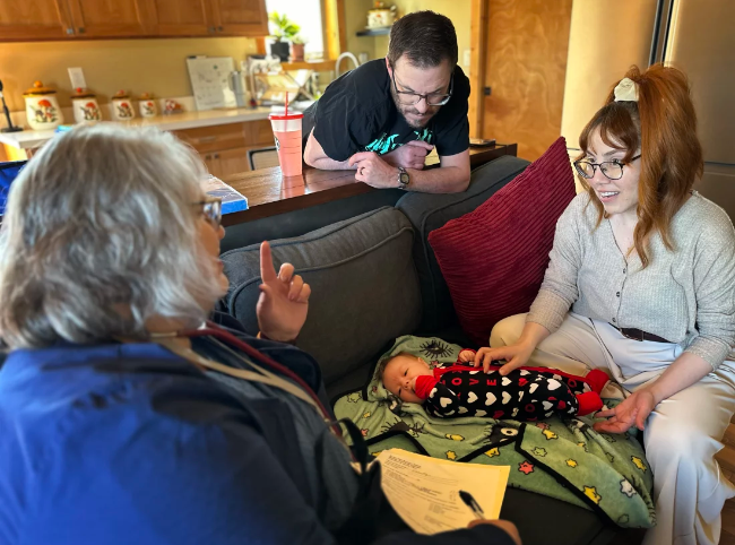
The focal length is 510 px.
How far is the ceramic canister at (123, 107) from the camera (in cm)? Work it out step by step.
Edges: (122, 90), (122, 120)
True size ≈ 22.4 cm
Apparent size = 120 - 90 = 30 px
Distance = focal length × true size / apparent size = 510 × 22.4 / 30 = 380.8 cm
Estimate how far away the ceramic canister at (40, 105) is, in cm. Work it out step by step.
Edges: (35, 81), (50, 129)
True size ≈ 33.6 cm
Apparent size = √((50 - 35)² + (129 - 81)²) = 50 px
Distance = focal length × true size / apparent size = 510 × 33.6 / 50 = 342.7 cm
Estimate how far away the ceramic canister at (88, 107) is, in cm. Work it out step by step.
Edges: (83, 87), (88, 121)
True size ≈ 24.4 cm
Apparent size = √((88 - 83)² + (121 - 87)²) = 34 px
Distance = focal length × true size / apparent size = 510 × 24.4 / 34 = 366.0 cm
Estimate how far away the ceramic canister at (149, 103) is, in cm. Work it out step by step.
Edges: (148, 92), (148, 117)
True size ≈ 19.1 cm
Apparent size = 117 - 92 = 25 px
Distance = focal length × true size / apparent size = 510 × 19.1 / 25 = 389.6 cm
